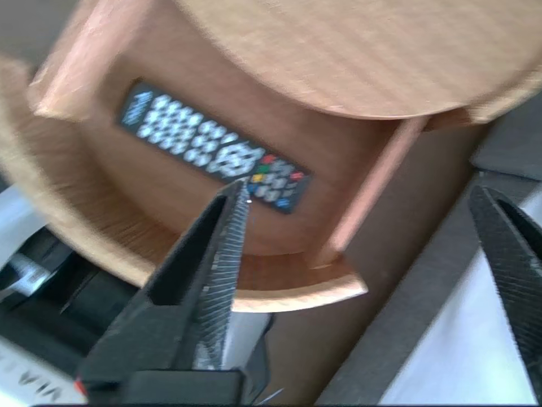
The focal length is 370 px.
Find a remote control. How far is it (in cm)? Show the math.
Position in the image: (158, 119)
Endpoints: (125, 101), (301, 194)
Size in pixels = √((301 − 125)² + (194 − 101)²) = 199 px
Real size ≈ 18.5 cm
Distance = focal length × real size / size in pixels = 370 × 18.5 / 199 = 34.4 cm
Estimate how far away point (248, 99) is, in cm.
36.6
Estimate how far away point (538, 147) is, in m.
0.633
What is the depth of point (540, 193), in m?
0.587
